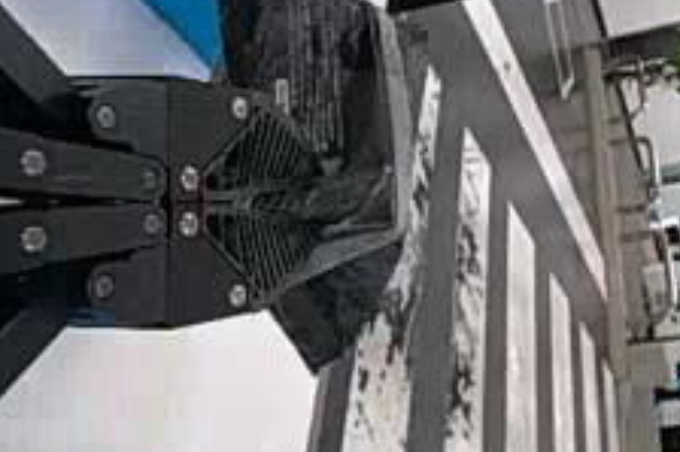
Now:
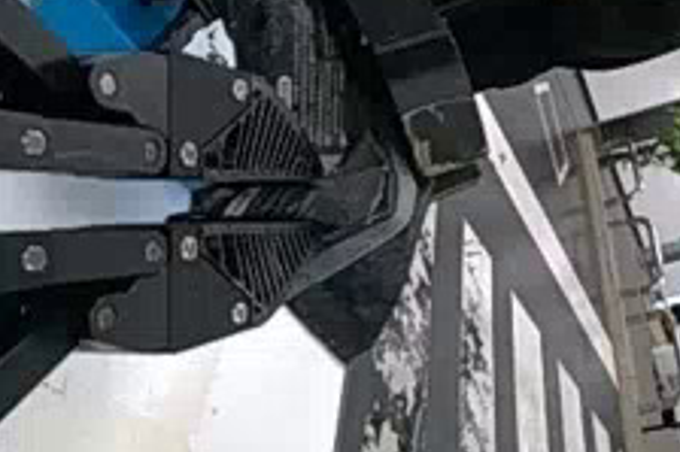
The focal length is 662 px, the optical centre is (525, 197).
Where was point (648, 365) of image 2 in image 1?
[637, 282]
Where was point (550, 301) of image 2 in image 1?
[547, 213]
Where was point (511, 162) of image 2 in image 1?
[515, 72]
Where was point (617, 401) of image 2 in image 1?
[605, 314]
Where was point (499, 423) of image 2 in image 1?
[490, 324]
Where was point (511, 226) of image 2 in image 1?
[511, 134]
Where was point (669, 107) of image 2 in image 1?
out of view
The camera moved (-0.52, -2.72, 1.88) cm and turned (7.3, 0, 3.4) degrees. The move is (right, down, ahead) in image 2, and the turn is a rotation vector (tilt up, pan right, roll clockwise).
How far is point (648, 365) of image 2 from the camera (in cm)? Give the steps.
In image 1: (637, 282)
Lens distortion: small
With the camera's turn undone = (637, 282) rotated by (-7.3, 0, -3.4) degrees = (647, 363)
Disparity in y = 363 − 365 = -2 px, too small to triangulate
Estimated depth ≈ 743.5 cm
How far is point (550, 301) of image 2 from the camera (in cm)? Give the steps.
In image 1: (547, 213)
Lens distortion: small
With the camera's turn undone = (547, 213) rotated by (-7.3, 0, -3.4) degrees = (551, 297)
Disparity in y = 297 − 301 = -4 px, too small to triangulate
Estimated depth ≈ 518.2 cm
